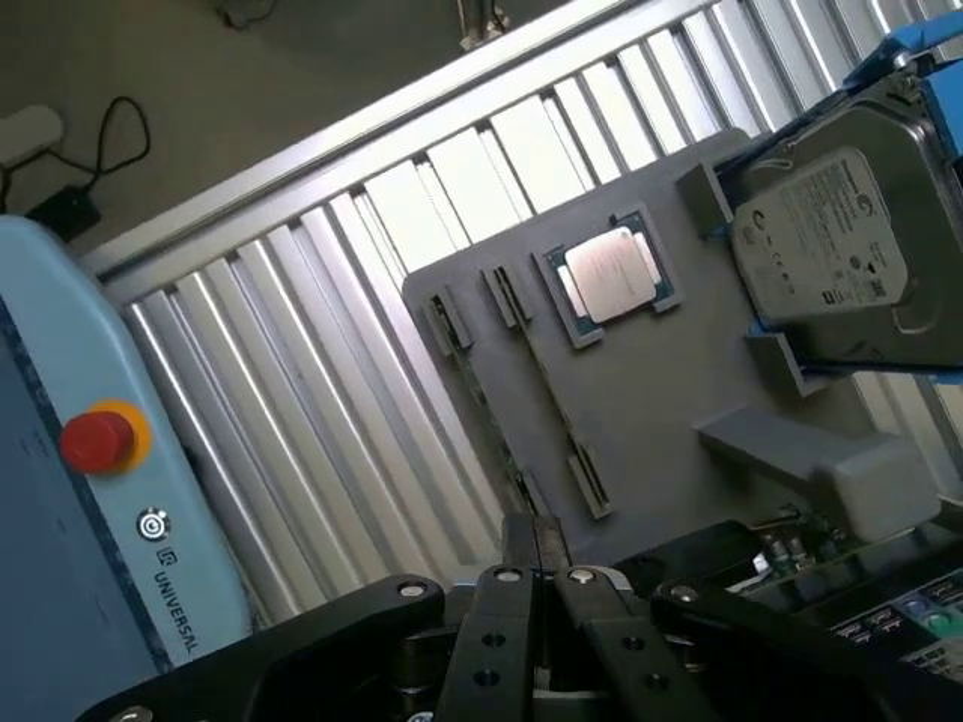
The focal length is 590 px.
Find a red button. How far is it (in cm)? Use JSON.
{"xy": [95, 436], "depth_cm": 27.9}
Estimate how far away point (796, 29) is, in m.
0.330
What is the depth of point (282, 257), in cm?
33.8
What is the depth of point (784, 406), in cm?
32.7
